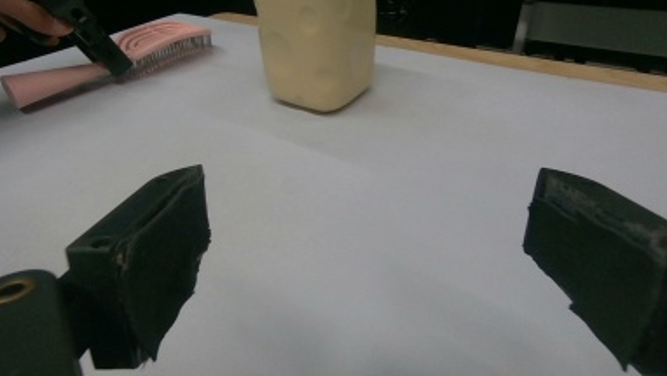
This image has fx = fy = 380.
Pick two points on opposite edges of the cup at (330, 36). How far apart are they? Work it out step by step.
Actual size ≈ 9.9 cm
Opposite edges: (259, 36), (374, 36)
Apparent size = 374 − 259 = 115 px
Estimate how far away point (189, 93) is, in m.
0.383
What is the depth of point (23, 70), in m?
0.462
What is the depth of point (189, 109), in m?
0.357
